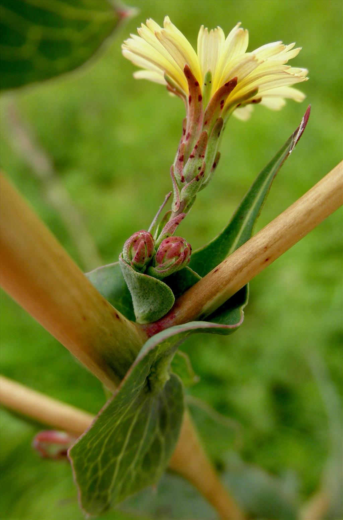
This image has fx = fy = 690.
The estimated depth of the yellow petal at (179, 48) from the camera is three inches.
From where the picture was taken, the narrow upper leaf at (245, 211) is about three inches away.
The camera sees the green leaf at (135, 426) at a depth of three inches.
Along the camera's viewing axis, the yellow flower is three inches out.
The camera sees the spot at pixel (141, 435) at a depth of three inches.
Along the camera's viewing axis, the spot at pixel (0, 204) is two inches out.
